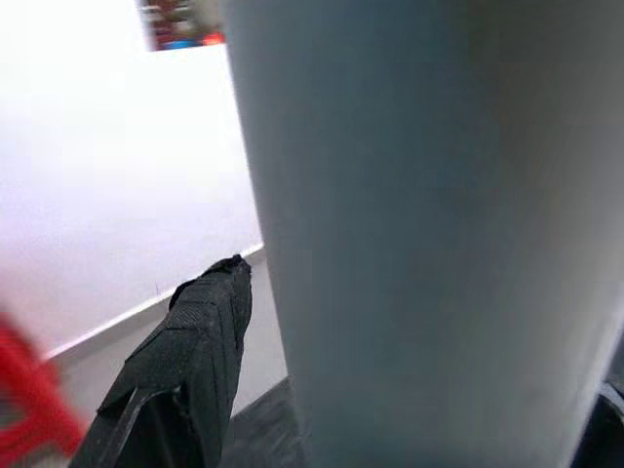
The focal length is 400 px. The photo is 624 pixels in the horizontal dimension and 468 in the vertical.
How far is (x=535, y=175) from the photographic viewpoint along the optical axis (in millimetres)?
37

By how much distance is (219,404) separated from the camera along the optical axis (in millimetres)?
73

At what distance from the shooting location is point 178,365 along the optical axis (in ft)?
0.21

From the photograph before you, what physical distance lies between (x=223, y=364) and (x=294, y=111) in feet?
0.18

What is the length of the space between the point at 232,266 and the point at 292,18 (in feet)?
0.23

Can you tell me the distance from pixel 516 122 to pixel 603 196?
13 mm

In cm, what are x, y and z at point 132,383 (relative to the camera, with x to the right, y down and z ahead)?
(-2.8, 2.4, 6.2)

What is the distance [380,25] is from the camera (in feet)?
0.11

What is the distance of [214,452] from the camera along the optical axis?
2.75 inches

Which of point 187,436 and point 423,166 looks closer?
point 423,166

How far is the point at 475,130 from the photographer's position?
0.04 m

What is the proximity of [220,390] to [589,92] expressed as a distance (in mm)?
71

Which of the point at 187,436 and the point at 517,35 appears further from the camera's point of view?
the point at 187,436

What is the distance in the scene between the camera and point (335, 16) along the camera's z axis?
34mm

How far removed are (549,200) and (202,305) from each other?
6.3 cm

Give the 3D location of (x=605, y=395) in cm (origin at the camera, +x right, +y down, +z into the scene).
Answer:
(4.7, 2.6, 6.2)

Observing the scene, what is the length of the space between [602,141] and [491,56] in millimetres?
15

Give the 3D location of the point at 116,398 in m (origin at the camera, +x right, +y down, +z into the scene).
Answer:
(-0.030, 0.026, 0.061)

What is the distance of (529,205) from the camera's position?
0.124 feet

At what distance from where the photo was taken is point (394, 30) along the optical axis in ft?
0.11
